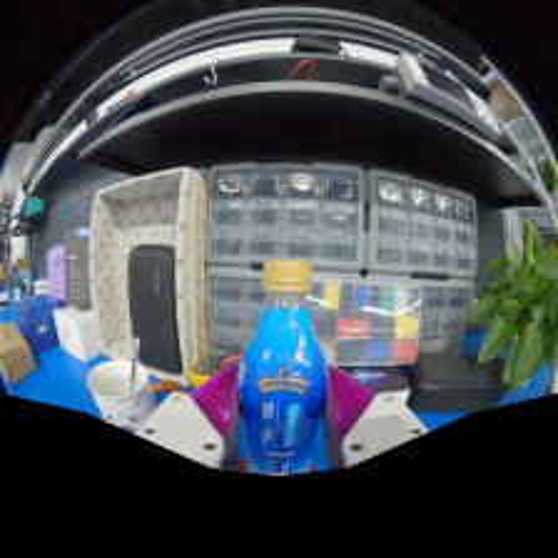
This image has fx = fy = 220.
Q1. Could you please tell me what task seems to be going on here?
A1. Gripping a bottle

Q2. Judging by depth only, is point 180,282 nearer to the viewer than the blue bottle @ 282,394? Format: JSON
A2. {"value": false}

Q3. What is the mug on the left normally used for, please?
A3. Holding drinks

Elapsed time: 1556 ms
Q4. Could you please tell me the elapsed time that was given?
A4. 1556 ms

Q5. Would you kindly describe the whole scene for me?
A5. A gripper with magenta fingers is at a blue work surface, which also holds various containers and a leafy green plant. Behind it are grey storage units with many clear drawers, and a dark shelf runs above them.

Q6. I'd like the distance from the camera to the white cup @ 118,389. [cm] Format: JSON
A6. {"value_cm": 18.1}

